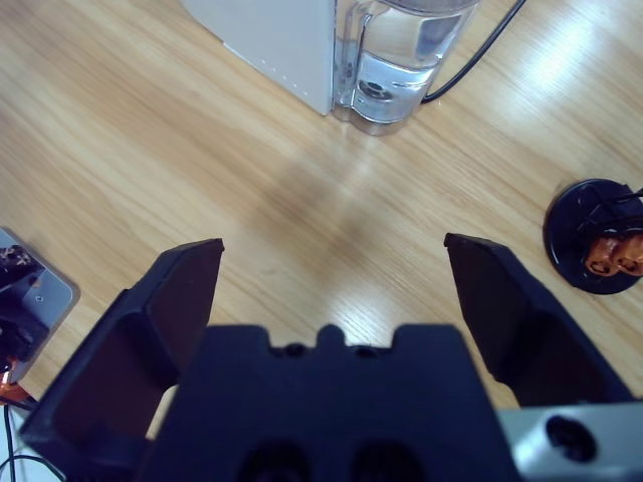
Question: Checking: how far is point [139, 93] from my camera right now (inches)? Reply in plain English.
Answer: The distance from the camera to point [139, 93] is 11.3 in.

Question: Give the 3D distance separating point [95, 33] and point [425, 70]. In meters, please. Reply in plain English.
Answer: Going straight from point [95, 33] to point [425, 70] covers 0.328 m.

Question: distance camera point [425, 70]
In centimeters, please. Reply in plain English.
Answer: Point [425, 70] sits 19.7 cm from the camera.

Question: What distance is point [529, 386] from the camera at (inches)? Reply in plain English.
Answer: Point [529, 386] appears at a camera distance of 3.1 in.

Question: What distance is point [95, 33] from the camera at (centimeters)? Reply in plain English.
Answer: The z-distance from the camera to point [95, 33] is 28.9 cm.

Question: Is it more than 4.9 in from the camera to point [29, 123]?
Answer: yes

